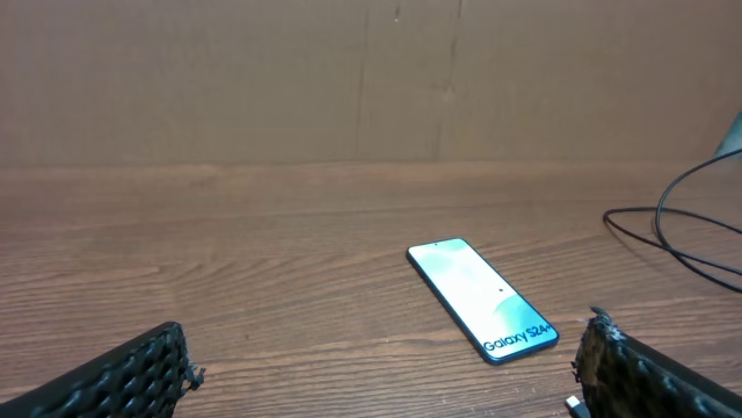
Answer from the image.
[request] What's the approach distance from the fingertips to the phone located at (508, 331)? Use a full sentence.
[reply] Projected onto the approach axis, the distance from the fingertips to the phone comes to 173 mm.
[request] gripper to the phone: go left or go right? Use a full sentence.
[reply] Horizontally, the phone is offset from the gripper to the right.
